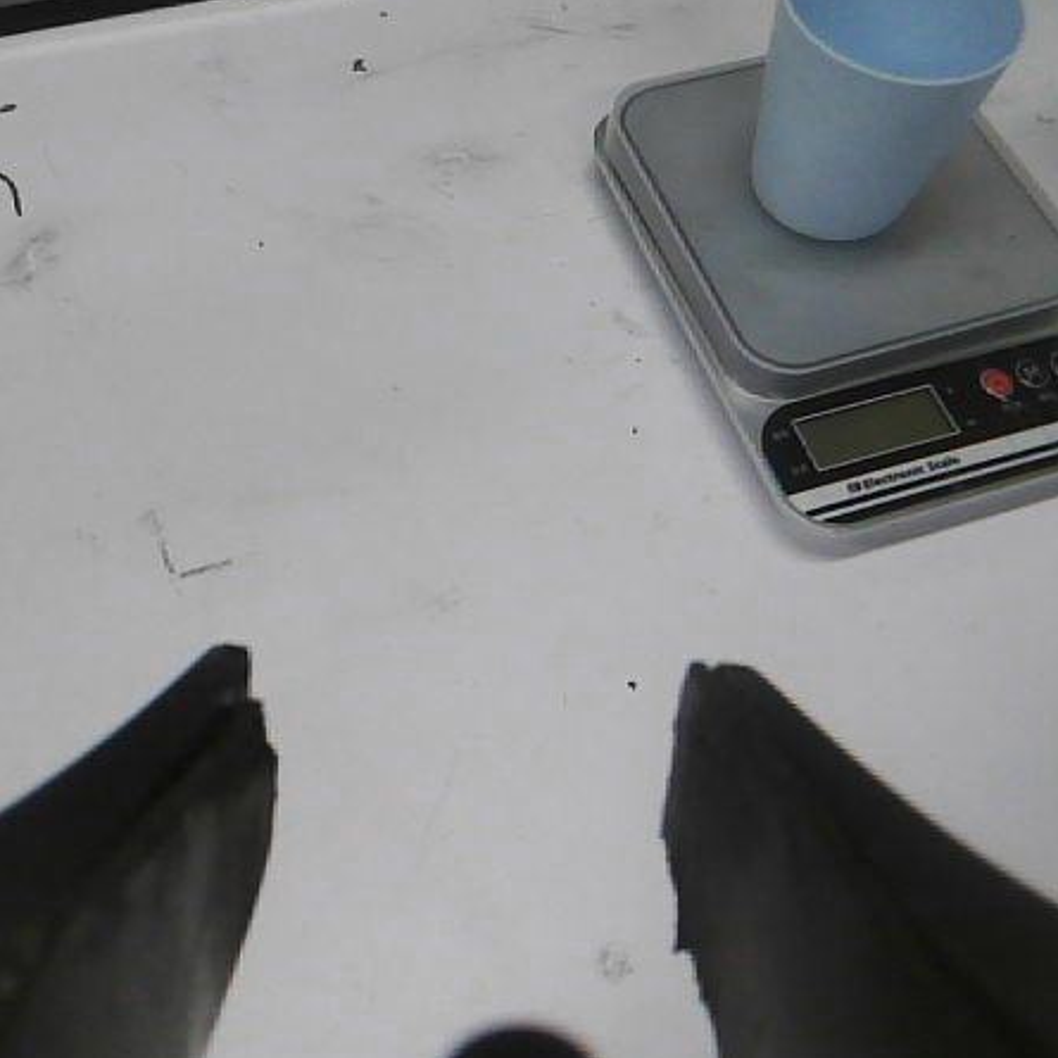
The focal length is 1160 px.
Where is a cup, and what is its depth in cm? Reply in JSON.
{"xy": [890, 46], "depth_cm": 40.6}
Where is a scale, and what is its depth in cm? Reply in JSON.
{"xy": [923, 376], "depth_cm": 40.9}
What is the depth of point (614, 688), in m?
0.367
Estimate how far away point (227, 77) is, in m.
0.504
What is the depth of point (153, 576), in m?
0.379
